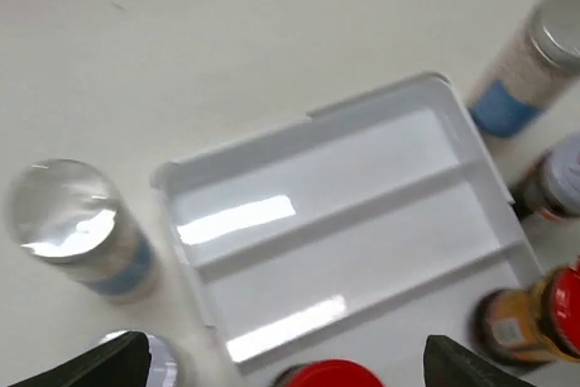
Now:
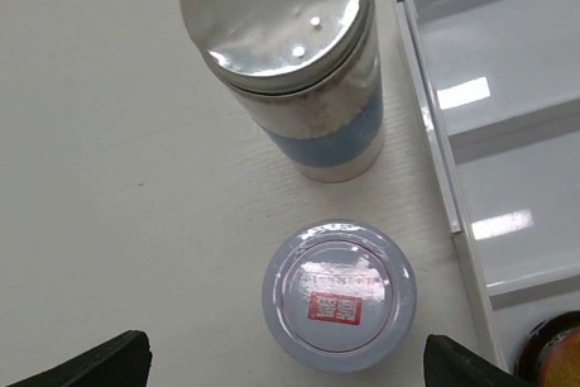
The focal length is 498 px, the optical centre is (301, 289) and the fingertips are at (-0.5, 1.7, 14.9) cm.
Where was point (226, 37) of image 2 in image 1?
[37, 236]
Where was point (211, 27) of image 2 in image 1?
[25, 231]
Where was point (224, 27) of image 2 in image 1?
[35, 231]
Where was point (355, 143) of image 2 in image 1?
[136, 278]
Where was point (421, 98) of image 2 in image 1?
[177, 244]
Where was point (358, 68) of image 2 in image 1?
[122, 236]
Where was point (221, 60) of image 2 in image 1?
[35, 249]
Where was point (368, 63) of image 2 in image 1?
[128, 237]
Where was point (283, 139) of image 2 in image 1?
[86, 283]
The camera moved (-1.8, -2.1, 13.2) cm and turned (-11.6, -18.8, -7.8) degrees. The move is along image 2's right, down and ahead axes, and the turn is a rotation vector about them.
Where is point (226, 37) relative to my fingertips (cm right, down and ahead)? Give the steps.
Same point in image 1: (37, 236)
Lens distortion: small
With the camera's turn undone = (37, 236) rotated by (11.6, 18.8, 7.8) degrees = (229, 118)
Disparity in y = 118 - 37 = 81 px
Pixels from centre = 118 - 289 = -171 px
Depth = (focal length × move down - pixels from centre × move ahead) / disparity = (498 × (-2.1) - (-171) × 13.2) / 81 = (-1045.8 - (-2257.2)) / 81 = 1211.4 / 81 = 15.0 cm
Right of the camera = (x - centre x) × depth / focal length = (226 - 301) × 15.0 / 498 = -2.3 cm
Down from the camera = (y - centre y) × depth / focal length = (37 - 289) × 15.0 / 498 = -7.6 cm
Offset = (right, down, depth) - fingertips = (-2.3, -7.6, 15.0) - (-0.5, 1.7, 14.9) = (-1.8, -9.3, 0.1) cm
Is that point where the fingertips would close? no
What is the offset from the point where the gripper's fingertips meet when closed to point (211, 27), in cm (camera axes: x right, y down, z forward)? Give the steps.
Same point in image 1: (25, 231)
Lens distortion: small
With the camera's turn undone = (25, 231) rotated by (11.6, 18.8, 7.8) degrees = (219, 113)
Disparity in y = 113 - 27 = 86 px
Pixels from centre = 113 - 289 = -176 px
Depth = (focal length × move down - pixels from centre × move ahead) / disparity = (498 × (-2.1) - (-176) × 13.2) / 86 = (-1045.8 - (-2323.2)) / 86 = 1277.4 / 86 = 14.9 cm
Right of the camera = (x - centre x) × depth / focal length = (211 - 301) × 14.9 / 498 = -2.7 cm
Down from the camera = (y - centre y) × depth / focal length = (27 - 289) × 14.9 / 498 = -7.8 cm
Offset = (right, down, depth) - fingertips = (-2.7, -7.8, 14.9) - (-0.5, 1.7, 14.9) = (-2.2, -9.5, 0.0) cm
Is that point where the fingertips would close? no
